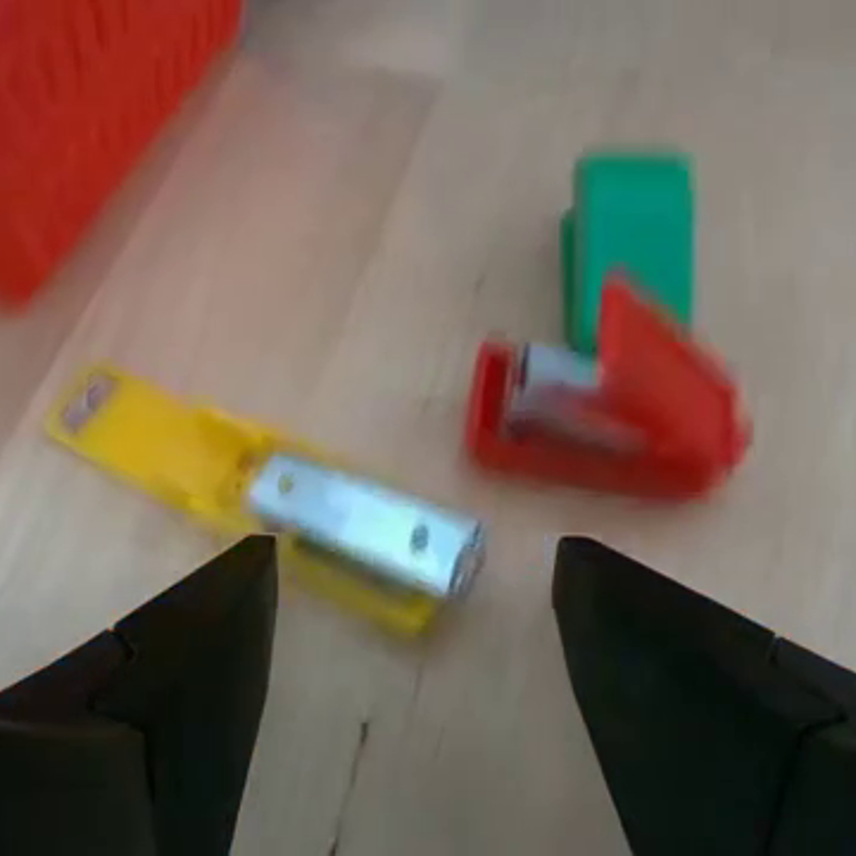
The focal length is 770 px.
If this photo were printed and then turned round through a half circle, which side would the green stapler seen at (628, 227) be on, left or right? Left
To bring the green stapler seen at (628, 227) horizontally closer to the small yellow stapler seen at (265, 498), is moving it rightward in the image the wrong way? Yes
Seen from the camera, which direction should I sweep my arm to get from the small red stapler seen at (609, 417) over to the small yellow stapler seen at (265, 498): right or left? Left
